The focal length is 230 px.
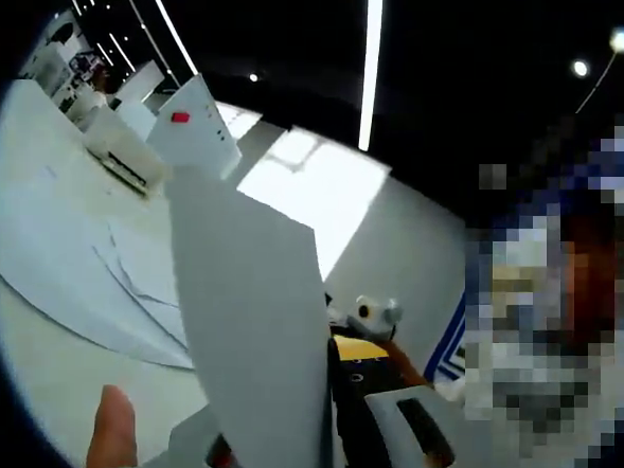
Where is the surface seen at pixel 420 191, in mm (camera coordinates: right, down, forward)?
(1508, -603, 2827)

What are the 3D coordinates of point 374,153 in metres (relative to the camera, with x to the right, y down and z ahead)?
(0.935, -1.225, 3.122)

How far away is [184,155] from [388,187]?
252.5 centimetres

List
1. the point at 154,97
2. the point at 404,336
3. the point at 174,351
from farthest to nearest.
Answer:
the point at 154,97 → the point at 404,336 → the point at 174,351

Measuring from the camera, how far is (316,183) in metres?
3.039

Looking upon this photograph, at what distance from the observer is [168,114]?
0.858 metres

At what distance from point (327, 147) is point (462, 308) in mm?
2896

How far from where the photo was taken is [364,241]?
2621 mm

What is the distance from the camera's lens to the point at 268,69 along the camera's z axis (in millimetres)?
2713

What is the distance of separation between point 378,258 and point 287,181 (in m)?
1.637

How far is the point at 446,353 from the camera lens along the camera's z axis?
65.31 inches

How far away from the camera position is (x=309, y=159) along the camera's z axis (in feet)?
10.543

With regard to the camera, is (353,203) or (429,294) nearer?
(429,294)

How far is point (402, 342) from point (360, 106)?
294.3 centimetres

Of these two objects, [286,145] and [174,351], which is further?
[286,145]

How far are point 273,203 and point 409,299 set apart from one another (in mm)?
2109

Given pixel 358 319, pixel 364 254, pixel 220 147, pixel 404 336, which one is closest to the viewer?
pixel 358 319

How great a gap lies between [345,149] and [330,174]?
532mm

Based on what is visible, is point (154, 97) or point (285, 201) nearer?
point (285, 201)

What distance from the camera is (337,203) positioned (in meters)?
2.889

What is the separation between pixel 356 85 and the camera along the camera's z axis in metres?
2.270

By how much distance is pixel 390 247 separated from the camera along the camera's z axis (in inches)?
100.83

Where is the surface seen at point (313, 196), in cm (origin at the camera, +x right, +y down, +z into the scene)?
(1.3, -50.4, 297.2)
